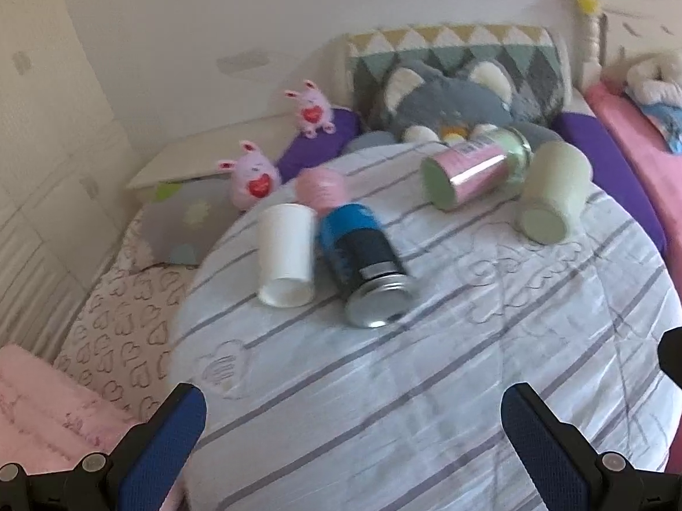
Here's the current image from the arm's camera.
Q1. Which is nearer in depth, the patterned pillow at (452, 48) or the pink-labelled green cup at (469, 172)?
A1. The pink-labelled green cup is nearer the lens.

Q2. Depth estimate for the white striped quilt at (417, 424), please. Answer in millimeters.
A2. The depth is 248mm.

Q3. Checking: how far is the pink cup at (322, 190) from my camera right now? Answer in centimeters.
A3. The camera is 37.9cm from the pink cup at (322, 190).

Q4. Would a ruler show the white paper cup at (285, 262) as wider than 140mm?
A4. no

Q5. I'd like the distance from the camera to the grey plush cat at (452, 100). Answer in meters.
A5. That's 0.821m.

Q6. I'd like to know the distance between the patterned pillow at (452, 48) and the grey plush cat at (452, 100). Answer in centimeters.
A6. My estimate is 21.7cm.

